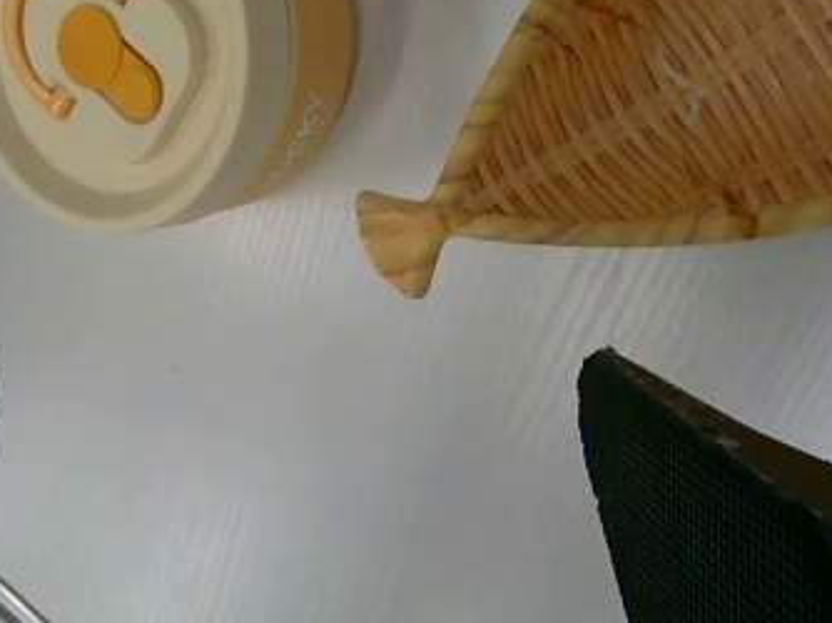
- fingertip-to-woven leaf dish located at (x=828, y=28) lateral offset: Right: 132 millimeters
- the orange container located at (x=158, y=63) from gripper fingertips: 151 millimeters
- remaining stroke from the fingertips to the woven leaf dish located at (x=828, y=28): 109 millimeters
